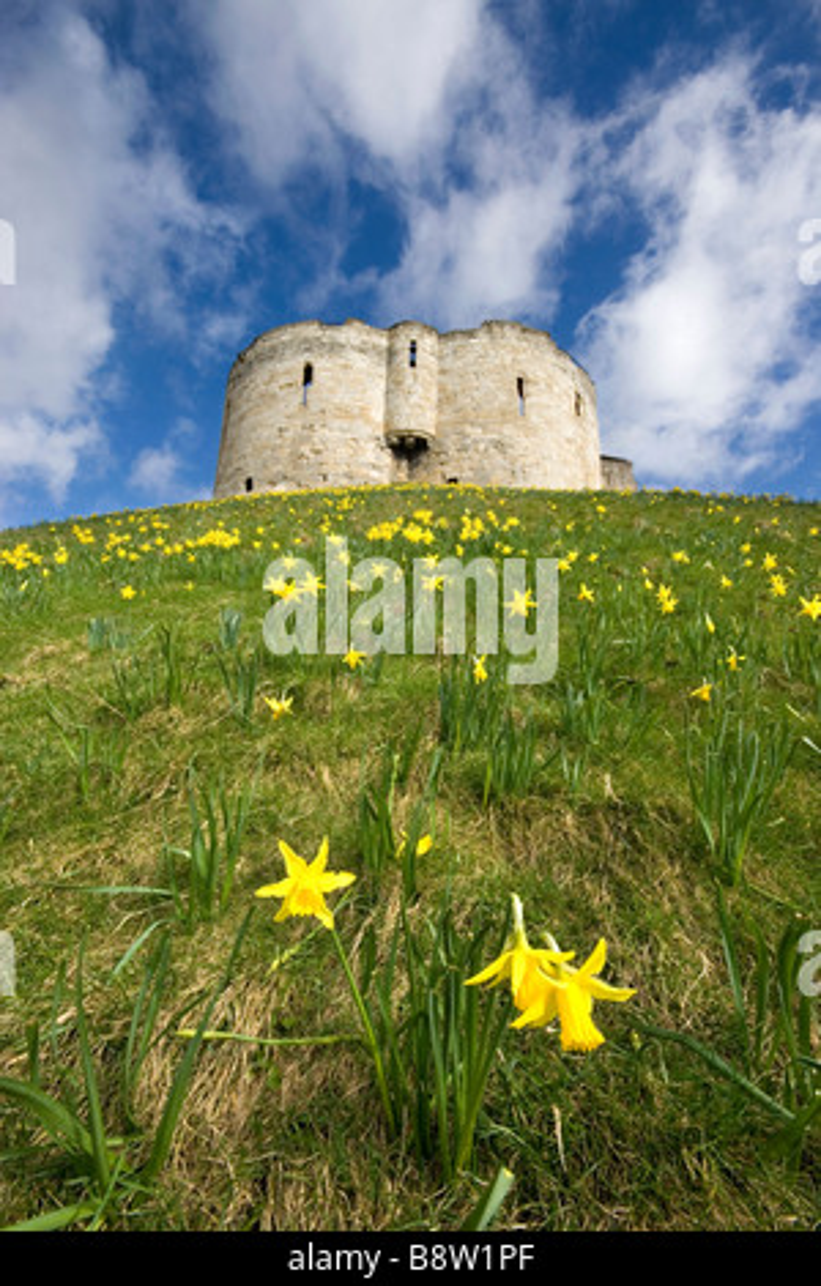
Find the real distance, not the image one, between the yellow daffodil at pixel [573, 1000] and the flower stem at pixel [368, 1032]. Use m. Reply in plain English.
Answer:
Roughly 0.168 m in a straight line.
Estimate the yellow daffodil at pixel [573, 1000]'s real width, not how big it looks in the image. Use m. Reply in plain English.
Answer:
I'd put it at 0.069 m.
